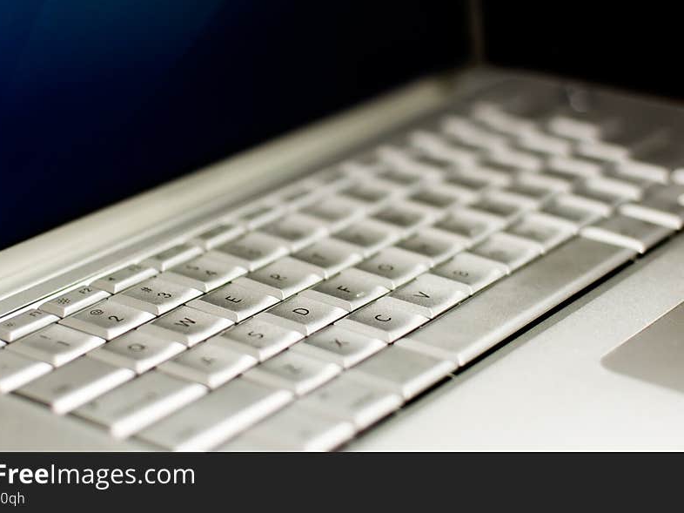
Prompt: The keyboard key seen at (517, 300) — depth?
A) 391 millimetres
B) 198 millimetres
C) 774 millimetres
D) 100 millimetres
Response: A) 391 millimetres

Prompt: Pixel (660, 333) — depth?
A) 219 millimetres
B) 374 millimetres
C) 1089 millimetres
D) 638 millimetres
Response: B) 374 millimetres

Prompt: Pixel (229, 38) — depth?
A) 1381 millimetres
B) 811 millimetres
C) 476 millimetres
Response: C) 476 millimetres

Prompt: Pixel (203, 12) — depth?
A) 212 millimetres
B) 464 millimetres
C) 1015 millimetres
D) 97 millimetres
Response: B) 464 millimetres

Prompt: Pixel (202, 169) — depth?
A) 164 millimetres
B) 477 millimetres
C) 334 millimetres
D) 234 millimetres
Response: B) 477 millimetres

